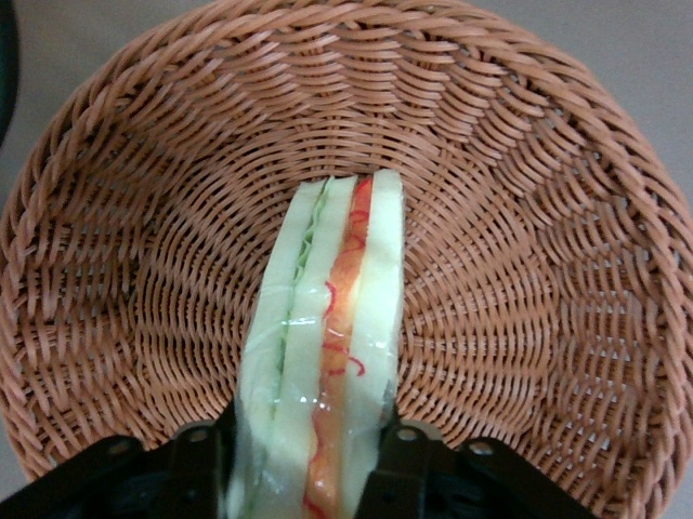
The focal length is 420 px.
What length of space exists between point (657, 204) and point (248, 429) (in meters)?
0.163

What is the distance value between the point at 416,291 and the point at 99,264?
0.502 feet

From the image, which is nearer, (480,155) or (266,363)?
(266,363)

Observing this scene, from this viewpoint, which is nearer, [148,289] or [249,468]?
[249,468]

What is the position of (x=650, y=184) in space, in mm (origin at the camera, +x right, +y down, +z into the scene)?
(108, -29, 150)

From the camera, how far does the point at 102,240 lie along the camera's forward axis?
196 mm

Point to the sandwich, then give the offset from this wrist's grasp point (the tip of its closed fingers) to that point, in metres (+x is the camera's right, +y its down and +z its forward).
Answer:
(335, 314), offset (0.007, -0.036, -0.026)

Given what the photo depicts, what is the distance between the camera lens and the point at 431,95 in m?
0.175

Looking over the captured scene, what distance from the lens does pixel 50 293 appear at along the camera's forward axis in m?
0.186

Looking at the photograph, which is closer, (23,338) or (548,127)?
(548,127)

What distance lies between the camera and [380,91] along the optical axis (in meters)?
0.180

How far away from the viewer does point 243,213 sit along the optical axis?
0.205 metres

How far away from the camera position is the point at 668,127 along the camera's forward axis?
0.198m

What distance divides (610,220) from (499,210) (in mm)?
46

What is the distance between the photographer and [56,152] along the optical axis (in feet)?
0.538

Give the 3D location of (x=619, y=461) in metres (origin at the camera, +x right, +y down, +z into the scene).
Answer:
(0.114, 0.083, 0.176)

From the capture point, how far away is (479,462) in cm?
10.3

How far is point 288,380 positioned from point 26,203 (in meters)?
0.133
